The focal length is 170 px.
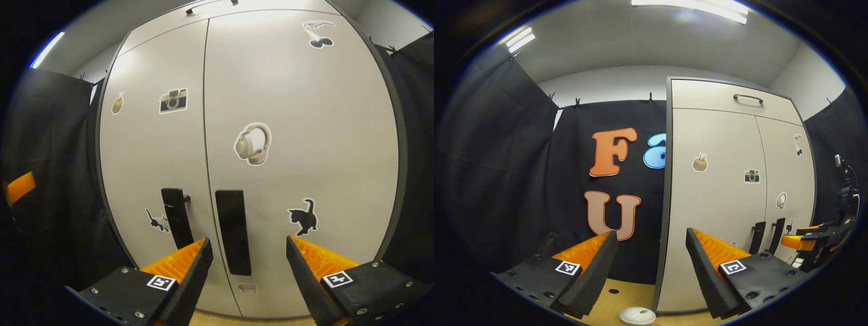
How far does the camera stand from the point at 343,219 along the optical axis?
0.164 m

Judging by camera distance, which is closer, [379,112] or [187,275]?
[187,275]

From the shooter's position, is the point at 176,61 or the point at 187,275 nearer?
the point at 187,275

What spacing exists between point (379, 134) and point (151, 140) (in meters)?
0.331

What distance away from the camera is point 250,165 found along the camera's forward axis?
199 millimetres

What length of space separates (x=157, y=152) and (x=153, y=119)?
0.192 feet

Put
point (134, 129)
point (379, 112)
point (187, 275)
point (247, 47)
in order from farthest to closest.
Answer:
point (134, 129)
point (247, 47)
point (379, 112)
point (187, 275)

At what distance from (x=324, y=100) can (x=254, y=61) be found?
11.1 cm

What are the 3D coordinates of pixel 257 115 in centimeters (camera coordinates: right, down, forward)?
(4.8, -6.5, 19.0)

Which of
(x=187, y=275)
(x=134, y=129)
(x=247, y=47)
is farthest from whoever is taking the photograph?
(x=134, y=129)

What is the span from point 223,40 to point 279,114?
0.549ft

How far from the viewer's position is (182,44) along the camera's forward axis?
0.219m

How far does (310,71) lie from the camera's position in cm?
16.1

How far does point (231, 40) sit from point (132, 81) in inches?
7.68

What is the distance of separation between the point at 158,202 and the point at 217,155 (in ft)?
0.456

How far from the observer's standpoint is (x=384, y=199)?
139mm

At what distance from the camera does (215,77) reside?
20.3cm

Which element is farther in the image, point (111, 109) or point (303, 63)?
point (111, 109)

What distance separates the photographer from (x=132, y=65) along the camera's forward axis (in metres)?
0.255

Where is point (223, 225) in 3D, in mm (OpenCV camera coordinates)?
(5, 80, 179)

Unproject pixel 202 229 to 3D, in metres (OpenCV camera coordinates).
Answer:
(-0.026, 0.115, 0.236)

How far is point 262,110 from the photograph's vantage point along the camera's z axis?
0.188 metres

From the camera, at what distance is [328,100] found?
0.158 metres
